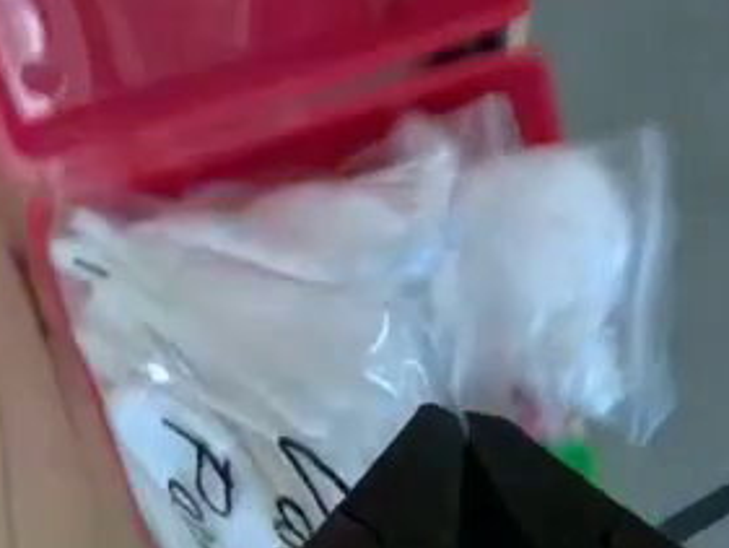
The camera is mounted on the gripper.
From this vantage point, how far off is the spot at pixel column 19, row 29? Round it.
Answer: 0.23 m
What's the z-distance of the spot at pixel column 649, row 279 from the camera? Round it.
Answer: 0.24 m
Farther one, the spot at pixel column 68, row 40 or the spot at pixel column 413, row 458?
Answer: the spot at pixel column 68, row 40
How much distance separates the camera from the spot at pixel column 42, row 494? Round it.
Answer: 0.24 m
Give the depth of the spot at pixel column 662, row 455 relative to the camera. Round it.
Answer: 1.63 m
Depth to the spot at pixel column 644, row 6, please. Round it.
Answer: 1.52 m
